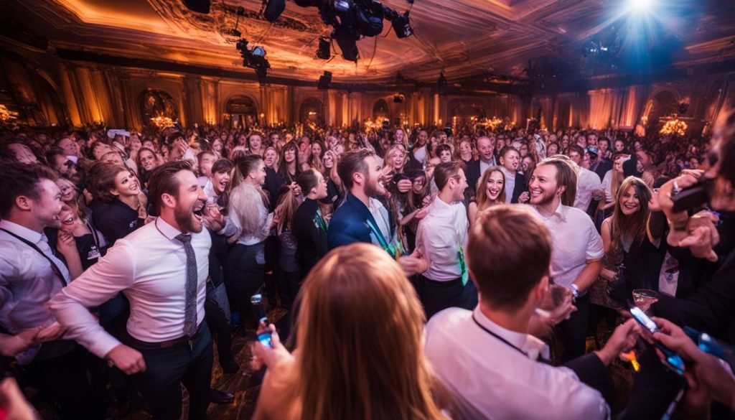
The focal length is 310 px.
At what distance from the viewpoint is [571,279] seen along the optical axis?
2.50 meters

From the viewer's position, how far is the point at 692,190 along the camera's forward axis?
1.27 metres

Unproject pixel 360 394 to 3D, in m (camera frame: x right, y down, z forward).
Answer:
(-0.02, 0.49, 0.83)

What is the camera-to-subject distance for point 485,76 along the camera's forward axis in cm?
1691

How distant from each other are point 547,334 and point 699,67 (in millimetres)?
18555

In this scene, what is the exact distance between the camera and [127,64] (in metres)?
13.3

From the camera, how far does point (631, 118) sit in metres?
17.9

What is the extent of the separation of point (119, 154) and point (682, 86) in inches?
895

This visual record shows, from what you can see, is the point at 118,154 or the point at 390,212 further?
the point at 118,154

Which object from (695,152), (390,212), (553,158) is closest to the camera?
(553,158)

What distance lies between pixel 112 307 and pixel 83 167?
348 centimetres

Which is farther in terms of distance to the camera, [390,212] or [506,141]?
[506,141]

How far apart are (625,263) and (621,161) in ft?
8.52

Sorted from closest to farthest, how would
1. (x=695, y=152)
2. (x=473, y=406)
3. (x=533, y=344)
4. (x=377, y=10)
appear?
(x=473, y=406) < (x=533, y=344) < (x=377, y=10) < (x=695, y=152)

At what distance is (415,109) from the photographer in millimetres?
23266

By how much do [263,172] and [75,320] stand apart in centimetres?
233

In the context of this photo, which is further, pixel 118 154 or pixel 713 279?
pixel 118 154

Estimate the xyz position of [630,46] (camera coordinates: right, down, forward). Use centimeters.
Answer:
(941, -585, 1117)

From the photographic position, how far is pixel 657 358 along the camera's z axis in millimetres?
1482

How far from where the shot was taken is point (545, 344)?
1219 millimetres

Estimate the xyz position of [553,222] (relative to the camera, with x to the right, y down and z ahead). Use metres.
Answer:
(1.48, 0.10, 2.48)

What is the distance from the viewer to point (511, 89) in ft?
66.2

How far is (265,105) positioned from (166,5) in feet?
42.7
